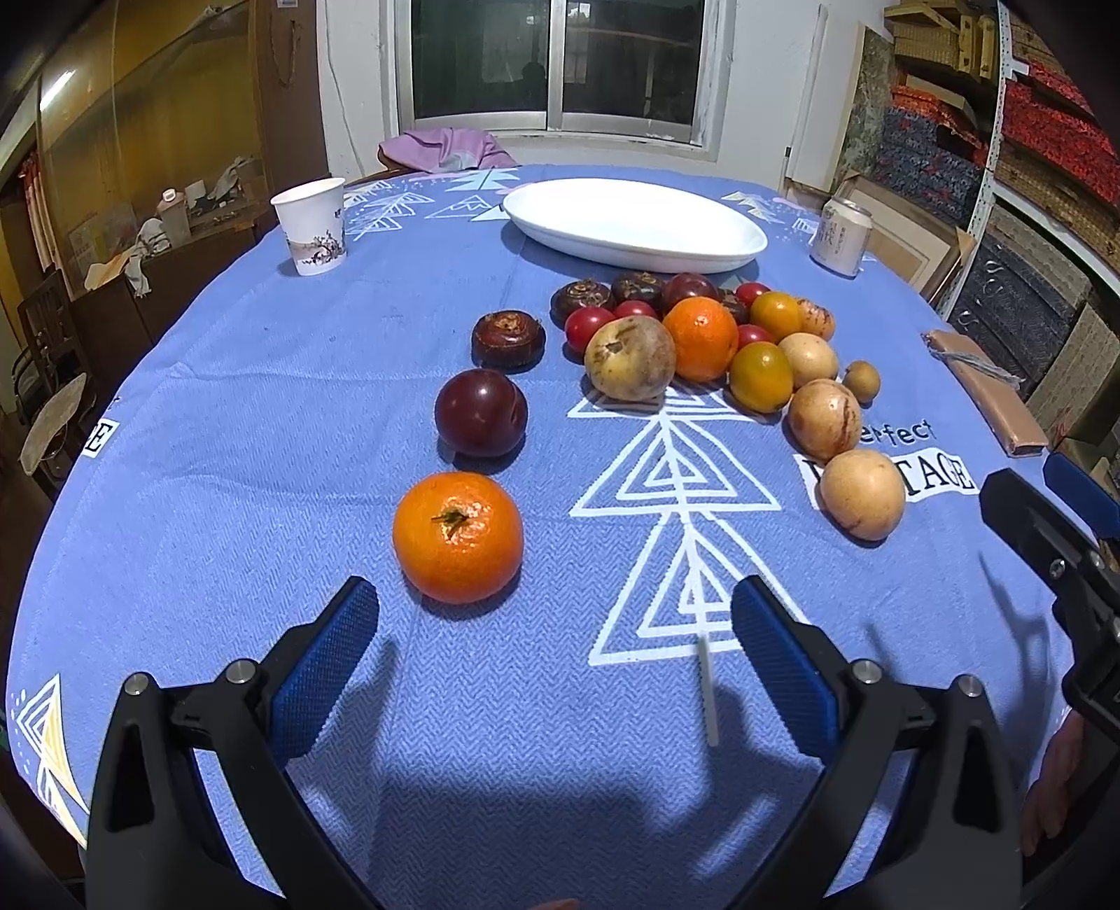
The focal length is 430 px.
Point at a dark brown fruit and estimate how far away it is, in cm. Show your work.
Pixel: (507, 339)
Endpoints: (472, 339), (544, 339)
Size in pixels = 544 - 472 = 72 px
Actual size: about 4.0 cm
Distance from the camera = focal length * actual size / size in pixels = 430 * 4.0 / 72 = 23.9 cm
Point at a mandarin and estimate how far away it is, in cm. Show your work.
Pixel: (456, 526)
Endpoints: (437, 473), (479, 600)
Size in pixels = sqrt((479 - 437)^2 + (600 - 473)^2) = 134 px
Actual size: about 4.3 cm
Distance from the camera = focal length * actual size / size in pixels = 430 * 4.3 / 134 = 13.8 cm
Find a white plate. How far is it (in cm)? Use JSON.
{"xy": [616, 222], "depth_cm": 40.3}
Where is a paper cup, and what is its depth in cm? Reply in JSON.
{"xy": [309, 210], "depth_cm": 28.4}
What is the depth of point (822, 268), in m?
0.404
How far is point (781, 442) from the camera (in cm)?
20.7
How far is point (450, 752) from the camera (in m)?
0.110
